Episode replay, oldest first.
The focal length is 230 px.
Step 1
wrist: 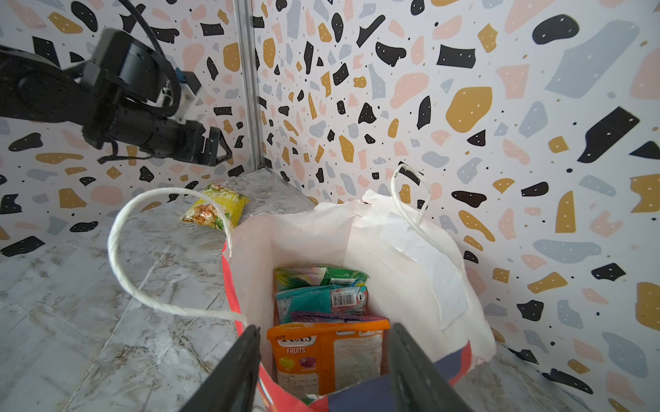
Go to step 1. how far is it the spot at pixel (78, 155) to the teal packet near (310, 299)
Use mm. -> ~598 millimeters
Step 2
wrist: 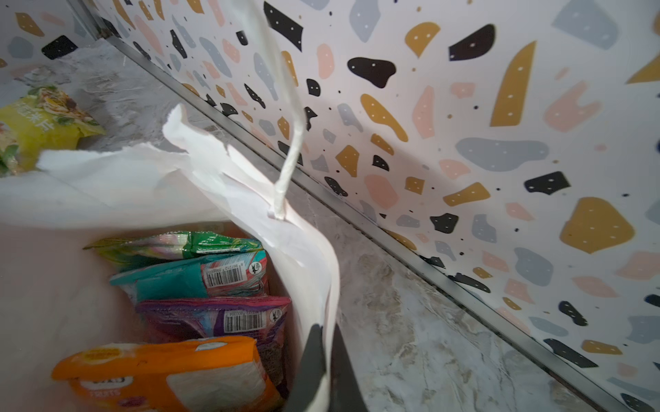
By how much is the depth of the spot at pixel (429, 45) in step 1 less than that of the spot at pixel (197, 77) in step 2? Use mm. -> 77 millimeters
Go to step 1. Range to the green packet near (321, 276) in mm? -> ~330 millimeters
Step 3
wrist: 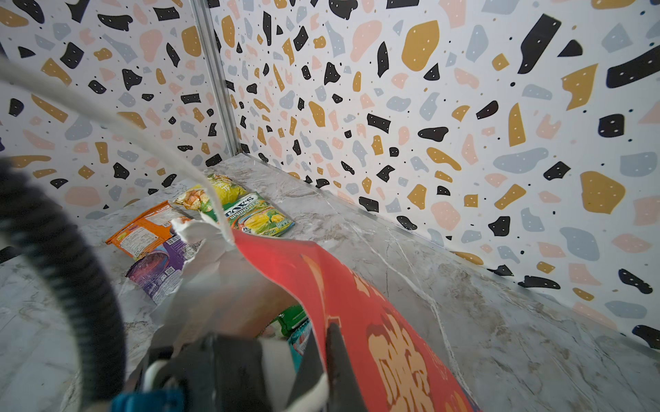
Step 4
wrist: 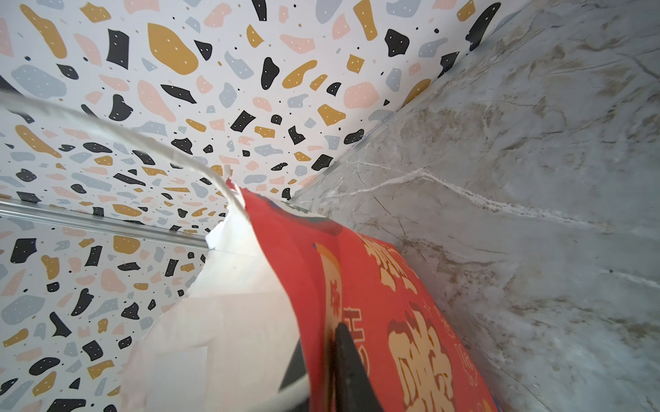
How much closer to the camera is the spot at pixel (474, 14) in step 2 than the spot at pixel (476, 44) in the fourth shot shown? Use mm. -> 191 millimeters
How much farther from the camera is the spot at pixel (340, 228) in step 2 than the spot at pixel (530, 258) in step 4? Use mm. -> 141 millimeters
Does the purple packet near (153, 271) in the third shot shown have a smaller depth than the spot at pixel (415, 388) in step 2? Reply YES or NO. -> NO
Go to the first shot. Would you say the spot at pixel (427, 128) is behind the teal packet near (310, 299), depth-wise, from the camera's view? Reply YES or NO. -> YES
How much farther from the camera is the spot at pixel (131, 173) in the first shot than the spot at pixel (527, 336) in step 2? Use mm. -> 244 millimeters
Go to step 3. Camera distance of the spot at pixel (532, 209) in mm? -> ~376 millimeters
